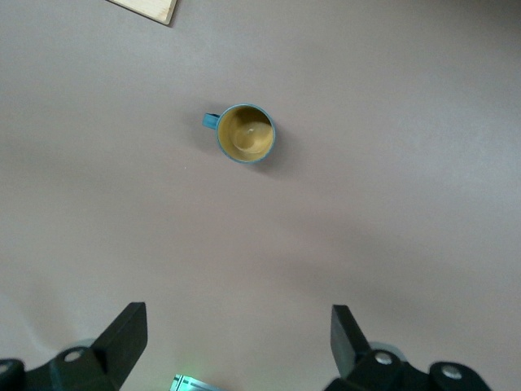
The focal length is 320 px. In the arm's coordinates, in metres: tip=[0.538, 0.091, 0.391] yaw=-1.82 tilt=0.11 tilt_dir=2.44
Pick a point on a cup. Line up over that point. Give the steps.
Cup: pixel (245, 128)
Going straight down, the gripper lands at: (265, 181)
Offset right in the picture ≈ -0.031 m
Offset up in the picture ≈ 0.091 m
Picture right, in the arm's axes = (cos(yaw), sin(yaw)) = (cos(-1.82), sin(-1.82)) = (-0.247, -0.969)
Picture up, in the arm's axes = (-sin(yaw), cos(yaw)) = (0.969, -0.247)
Move = offset right × picture right + offset up × picture up = -0.031 × (-0.247, -0.969) + 0.091 × (0.969, -0.247) = (0.096, 0.008) m
New position = tip + move = (0.538, 0.091) + (0.096, 0.008) = (0.634, 0.099) m
Distance to move = √(0.096² + 0.008²) = 0.096 m
Lined up to begin with (within 0.02 m)? 0.096 ≥ 0.02, so no
